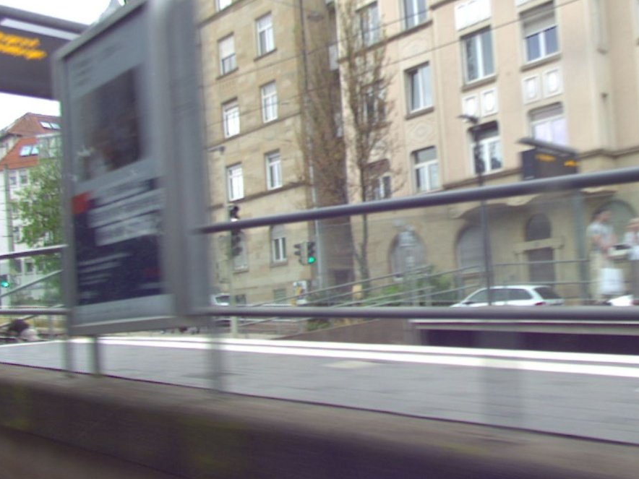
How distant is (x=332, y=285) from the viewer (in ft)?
10.4

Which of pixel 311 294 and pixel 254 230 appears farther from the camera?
pixel 254 230

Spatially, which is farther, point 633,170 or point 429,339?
point 633,170

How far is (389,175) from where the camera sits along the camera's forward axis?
285 cm

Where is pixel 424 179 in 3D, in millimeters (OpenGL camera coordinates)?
(405, 223, -2755)

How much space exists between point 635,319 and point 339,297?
895 cm

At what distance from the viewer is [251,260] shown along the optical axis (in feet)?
156

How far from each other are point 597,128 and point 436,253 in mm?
21398

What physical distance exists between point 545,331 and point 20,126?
267ft

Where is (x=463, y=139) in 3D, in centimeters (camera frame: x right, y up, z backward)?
(530, 356, -2612)

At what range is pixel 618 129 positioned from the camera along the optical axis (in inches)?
889

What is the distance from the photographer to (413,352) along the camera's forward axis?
4582 mm

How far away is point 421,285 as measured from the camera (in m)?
2.77

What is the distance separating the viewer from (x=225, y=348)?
5.68 metres

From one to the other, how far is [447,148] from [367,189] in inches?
955

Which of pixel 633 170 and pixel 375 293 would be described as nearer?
pixel 375 293

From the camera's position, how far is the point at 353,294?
9.92 ft

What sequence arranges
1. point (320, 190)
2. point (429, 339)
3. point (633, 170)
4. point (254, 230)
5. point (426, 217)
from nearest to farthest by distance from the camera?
1. point (426, 217)
2. point (320, 190)
3. point (254, 230)
4. point (429, 339)
5. point (633, 170)

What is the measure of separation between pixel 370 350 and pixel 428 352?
0.48m

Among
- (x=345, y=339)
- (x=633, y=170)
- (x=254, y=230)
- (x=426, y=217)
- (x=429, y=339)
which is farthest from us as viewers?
(x=633, y=170)

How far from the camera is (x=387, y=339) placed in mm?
5648

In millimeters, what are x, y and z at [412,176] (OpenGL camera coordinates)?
(364, 235, -2784)

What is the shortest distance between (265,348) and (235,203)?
2093 mm
